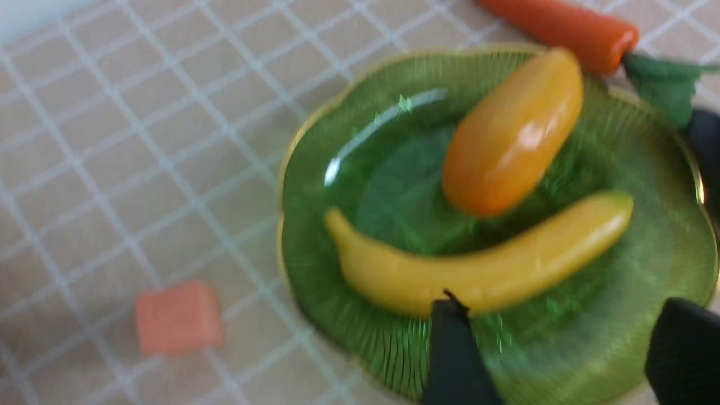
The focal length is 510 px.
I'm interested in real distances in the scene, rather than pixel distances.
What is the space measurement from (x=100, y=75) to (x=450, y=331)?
339mm

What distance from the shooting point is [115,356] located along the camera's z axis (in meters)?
0.277

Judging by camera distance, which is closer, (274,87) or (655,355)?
(655,355)

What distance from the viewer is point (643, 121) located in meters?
0.293

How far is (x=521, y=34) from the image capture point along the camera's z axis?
14.36 inches

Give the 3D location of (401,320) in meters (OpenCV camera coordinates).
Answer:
(0.020, 0.059, 0.267)

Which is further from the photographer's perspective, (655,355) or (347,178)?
(347,178)

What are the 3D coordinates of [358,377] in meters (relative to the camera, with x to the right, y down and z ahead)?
(-0.003, 0.092, 0.278)

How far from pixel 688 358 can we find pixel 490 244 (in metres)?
0.191

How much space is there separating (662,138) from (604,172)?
35mm

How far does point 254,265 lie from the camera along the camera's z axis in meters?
0.299

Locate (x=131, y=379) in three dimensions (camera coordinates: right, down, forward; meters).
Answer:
(-0.124, 0.091, 0.273)

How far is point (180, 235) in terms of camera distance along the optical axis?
1.000 ft

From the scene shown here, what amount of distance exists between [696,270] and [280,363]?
22.5cm

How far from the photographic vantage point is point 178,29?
36.6 cm

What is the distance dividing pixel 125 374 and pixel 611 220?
0.877ft

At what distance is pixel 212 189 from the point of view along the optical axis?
31.6 centimetres

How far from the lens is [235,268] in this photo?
0.978 feet

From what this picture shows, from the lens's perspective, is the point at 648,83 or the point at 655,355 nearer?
the point at 655,355

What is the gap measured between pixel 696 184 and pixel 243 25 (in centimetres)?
30.6

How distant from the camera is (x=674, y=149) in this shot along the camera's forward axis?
0.934ft
